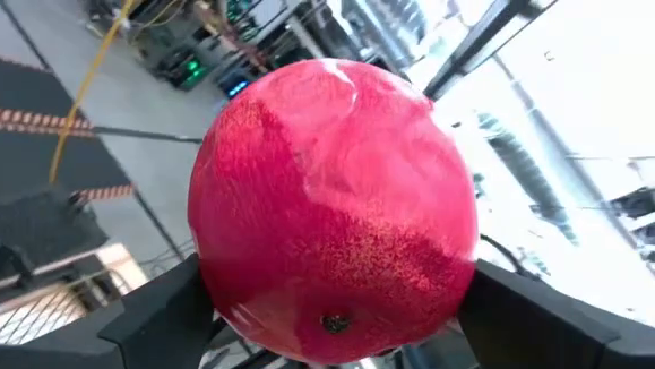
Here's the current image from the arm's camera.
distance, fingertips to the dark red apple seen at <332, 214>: 40 millimeters
